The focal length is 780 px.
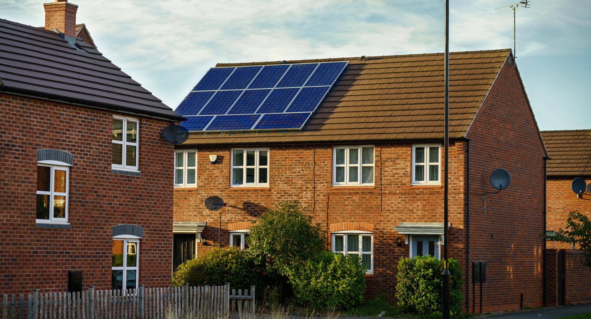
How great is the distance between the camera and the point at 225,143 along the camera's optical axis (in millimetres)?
28750

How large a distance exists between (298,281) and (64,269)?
7.93m

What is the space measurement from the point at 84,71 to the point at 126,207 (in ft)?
13.6

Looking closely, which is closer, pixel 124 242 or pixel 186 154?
pixel 124 242

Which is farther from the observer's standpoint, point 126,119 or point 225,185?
point 225,185

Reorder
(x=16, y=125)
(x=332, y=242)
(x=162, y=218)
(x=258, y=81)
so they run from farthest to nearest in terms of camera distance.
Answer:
(x=258, y=81) > (x=332, y=242) > (x=162, y=218) > (x=16, y=125)

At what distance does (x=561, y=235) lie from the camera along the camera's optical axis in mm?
29750

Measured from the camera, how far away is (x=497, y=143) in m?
28.1

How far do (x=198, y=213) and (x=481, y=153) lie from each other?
10.6 meters

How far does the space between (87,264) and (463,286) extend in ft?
39.8

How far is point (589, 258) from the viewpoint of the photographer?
2709cm

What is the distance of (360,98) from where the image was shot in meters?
29.6

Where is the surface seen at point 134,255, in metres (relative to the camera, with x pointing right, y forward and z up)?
(-4.52, 21.89, -2.68)

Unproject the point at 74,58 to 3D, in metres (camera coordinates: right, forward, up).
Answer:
(-6.46, 22.77, 2.95)

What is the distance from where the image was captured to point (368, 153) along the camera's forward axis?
89.7 feet

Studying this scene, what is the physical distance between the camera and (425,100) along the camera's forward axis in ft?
92.5

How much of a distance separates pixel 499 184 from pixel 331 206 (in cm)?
581

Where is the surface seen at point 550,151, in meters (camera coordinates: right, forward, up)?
(13.13, 40.09, 0.40)

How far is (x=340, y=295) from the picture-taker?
24.5 metres

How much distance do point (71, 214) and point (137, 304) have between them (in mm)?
3131

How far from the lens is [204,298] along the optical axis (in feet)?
67.1

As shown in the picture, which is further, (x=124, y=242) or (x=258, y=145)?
(x=258, y=145)

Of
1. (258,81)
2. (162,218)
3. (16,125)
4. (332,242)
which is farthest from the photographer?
(258,81)
